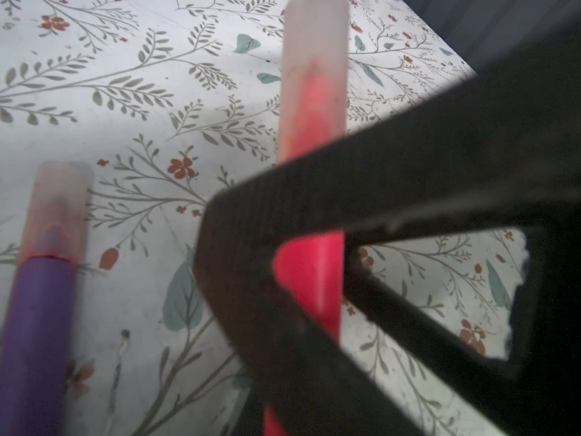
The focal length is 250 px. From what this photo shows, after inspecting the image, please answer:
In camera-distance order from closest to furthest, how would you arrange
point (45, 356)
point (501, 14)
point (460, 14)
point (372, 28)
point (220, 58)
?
point (45, 356)
point (220, 58)
point (372, 28)
point (501, 14)
point (460, 14)

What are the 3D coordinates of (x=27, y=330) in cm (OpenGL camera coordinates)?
(-7.5, -3.0, -7.2)

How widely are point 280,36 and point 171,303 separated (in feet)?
0.755

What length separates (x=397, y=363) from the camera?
0.117 meters

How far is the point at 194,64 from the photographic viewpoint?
0.554ft

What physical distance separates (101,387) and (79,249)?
0.147ft

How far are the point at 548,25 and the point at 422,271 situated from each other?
46.7 centimetres

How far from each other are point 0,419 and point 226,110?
14.9 cm

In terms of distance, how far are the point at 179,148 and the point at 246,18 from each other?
0.519 feet

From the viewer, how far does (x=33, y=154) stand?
107 mm

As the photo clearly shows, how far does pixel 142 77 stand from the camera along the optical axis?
14.8 cm

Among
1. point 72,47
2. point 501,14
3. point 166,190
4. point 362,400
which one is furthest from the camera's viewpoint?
point 501,14

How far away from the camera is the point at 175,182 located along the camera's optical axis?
123 mm

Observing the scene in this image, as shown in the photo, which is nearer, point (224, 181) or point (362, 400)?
point (362, 400)

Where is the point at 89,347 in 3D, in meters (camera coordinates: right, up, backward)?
(-0.067, -0.040, -0.084)

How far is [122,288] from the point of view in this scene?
0.311 ft

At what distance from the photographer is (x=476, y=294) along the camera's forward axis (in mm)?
156

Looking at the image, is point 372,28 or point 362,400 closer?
point 362,400

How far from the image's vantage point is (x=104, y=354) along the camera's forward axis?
0.277 ft

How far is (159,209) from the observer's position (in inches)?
4.48

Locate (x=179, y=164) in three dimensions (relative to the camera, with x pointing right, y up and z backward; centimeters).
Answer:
(-5.7, 2.6, -12.9)

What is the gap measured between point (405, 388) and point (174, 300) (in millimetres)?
108
